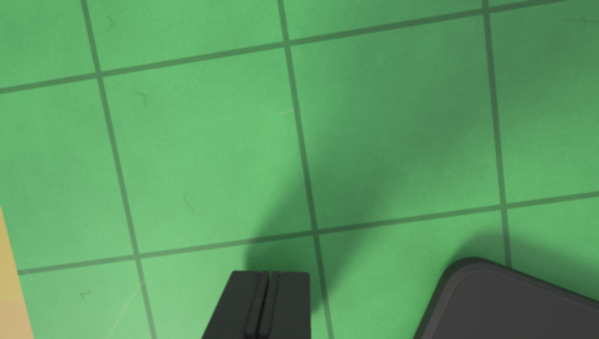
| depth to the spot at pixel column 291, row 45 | 10.8 centimetres. |
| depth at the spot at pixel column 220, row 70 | 10.9 centimetres. |
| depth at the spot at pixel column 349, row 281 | 11.6 centimetres. |
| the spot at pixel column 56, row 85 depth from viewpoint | 11.2 centimetres. |
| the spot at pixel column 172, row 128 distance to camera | 11.2 centimetres. |
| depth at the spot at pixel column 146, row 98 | 11.1 centimetres. |
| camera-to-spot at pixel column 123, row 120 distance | 11.2 centimetres. |
